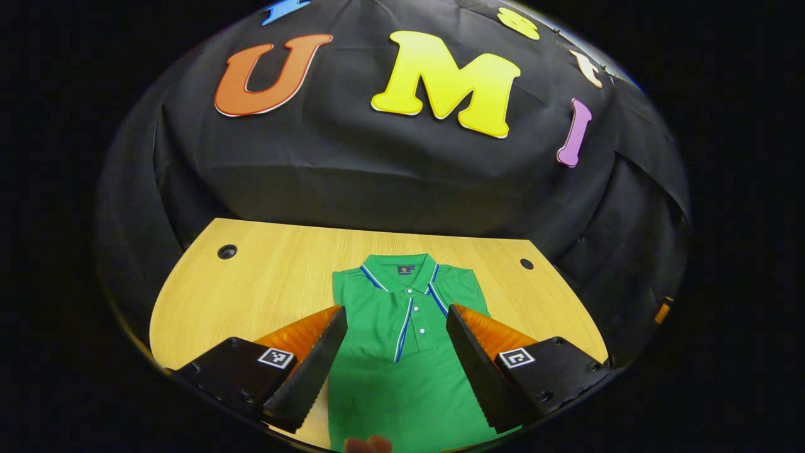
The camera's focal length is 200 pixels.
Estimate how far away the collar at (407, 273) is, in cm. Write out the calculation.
Actual size ≈ 15.1 cm
Edges: (365, 273), (435, 273)
Size in pixels = 435 − 365 = 70 px
Distance = focal length × actual size / size in pixels = 200 × 15.1 / 70 = 43.1 cm
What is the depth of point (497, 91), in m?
0.326
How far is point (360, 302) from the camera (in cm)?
33.3
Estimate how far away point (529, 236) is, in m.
0.659
